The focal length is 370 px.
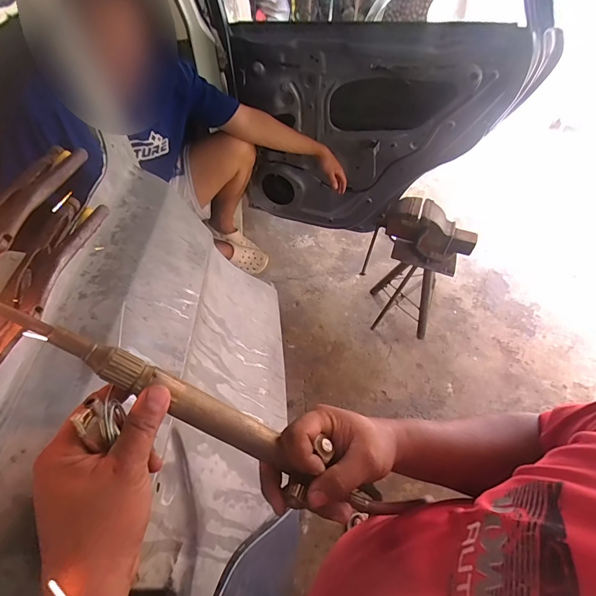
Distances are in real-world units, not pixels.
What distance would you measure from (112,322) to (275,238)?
169.6 cm

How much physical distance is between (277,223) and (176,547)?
1792 mm

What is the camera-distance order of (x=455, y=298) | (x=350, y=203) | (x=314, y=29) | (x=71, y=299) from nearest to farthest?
(x=71, y=299) → (x=314, y=29) → (x=350, y=203) → (x=455, y=298)

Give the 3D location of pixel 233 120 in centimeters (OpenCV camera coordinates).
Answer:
(-19.2, -53.0, 109.7)

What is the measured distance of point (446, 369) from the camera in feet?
5.20

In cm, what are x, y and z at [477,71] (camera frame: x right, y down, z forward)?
(45.2, -57.1, 92.6)

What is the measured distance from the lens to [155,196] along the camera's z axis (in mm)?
535

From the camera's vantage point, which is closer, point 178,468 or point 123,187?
point 178,468

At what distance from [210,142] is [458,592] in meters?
1.18

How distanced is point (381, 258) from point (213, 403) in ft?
6.03

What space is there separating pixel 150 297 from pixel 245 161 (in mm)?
868

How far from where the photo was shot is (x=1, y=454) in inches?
11.53

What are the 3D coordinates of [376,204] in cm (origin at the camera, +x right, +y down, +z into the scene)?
(30.5, -36.3, 143.3)

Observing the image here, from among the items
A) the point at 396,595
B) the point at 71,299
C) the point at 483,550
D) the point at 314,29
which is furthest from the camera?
the point at 314,29

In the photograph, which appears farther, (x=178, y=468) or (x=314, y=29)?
(x=314, y=29)

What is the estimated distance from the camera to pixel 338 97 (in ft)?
3.63

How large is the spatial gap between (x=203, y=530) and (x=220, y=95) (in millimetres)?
1053

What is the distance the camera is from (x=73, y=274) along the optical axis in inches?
16.10

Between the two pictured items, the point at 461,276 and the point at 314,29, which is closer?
the point at 314,29

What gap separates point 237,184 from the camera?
1.26m

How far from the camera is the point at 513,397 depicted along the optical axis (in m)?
1.53

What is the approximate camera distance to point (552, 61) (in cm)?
99.8

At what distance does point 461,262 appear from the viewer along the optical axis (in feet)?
6.31
